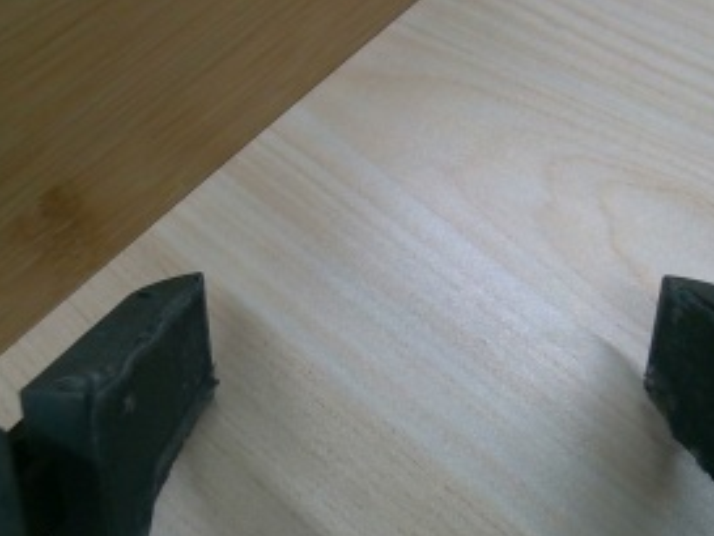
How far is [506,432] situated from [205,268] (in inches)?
2.59

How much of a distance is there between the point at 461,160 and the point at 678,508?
79 mm

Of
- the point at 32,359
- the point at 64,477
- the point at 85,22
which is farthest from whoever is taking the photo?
the point at 32,359

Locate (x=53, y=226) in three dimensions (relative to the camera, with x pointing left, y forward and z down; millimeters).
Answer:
(53, 101, -7)

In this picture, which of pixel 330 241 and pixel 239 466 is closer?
pixel 239 466

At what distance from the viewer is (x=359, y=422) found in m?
0.099

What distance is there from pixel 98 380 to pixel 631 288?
0.313ft

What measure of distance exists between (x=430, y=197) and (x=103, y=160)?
64 mm

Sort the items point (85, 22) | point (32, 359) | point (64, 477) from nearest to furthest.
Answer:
point (64, 477)
point (85, 22)
point (32, 359)

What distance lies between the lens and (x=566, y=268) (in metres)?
0.113

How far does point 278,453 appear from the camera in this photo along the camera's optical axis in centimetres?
9.7

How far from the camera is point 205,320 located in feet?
0.292

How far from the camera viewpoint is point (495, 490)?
9.3cm

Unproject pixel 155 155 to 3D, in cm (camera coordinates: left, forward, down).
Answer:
(3.9, 11.0, -2.2)

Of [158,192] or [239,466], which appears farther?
[158,192]

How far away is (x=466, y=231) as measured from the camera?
0.118m

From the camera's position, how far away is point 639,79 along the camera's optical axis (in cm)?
13.8

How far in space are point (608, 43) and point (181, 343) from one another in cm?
13.0

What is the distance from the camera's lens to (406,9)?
152mm

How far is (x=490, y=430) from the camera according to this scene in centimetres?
9.8

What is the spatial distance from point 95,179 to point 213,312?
3.2 cm

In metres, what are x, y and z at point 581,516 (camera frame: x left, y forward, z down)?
(-0.036, 0.090, 0.040)
